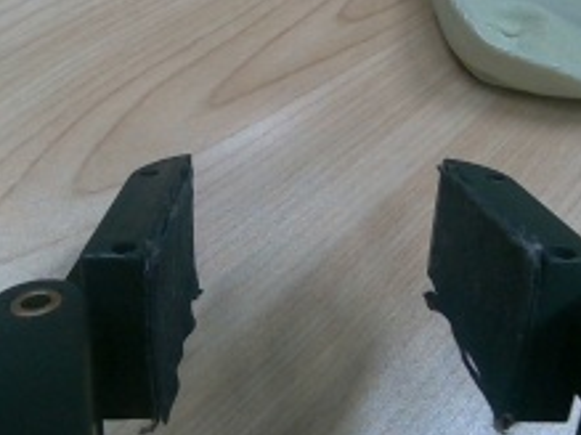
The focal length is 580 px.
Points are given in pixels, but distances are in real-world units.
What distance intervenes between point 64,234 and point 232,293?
37mm

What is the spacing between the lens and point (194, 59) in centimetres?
14.8

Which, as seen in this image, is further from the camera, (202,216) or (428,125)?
(428,125)

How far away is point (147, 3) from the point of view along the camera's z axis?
15.5 centimetres

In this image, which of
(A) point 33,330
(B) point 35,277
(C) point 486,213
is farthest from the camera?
(B) point 35,277

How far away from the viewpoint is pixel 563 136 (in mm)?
157

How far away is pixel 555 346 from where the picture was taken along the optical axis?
76 millimetres

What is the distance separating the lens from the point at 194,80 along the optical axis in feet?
0.475

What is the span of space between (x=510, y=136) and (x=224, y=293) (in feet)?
0.288

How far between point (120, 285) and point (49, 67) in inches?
3.55

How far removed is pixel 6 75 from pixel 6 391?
104 mm

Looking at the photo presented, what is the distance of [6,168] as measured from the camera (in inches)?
4.87

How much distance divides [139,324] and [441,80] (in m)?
0.118

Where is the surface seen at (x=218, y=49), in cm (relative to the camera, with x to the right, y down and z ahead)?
(-1.9, -4.5, 15.1)

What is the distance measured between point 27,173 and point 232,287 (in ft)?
0.171

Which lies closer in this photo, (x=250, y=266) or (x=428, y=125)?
(x=250, y=266)

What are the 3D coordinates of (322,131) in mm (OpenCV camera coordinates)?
(8, -22, 144)

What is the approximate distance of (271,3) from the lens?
6.41 inches

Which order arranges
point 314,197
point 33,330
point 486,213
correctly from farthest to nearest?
point 314,197 > point 486,213 > point 33,330

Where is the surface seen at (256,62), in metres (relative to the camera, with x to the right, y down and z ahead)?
(-0.009, -0.041, 0.151)

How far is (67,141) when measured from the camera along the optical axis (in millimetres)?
130

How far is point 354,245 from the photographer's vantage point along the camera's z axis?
0.130 m
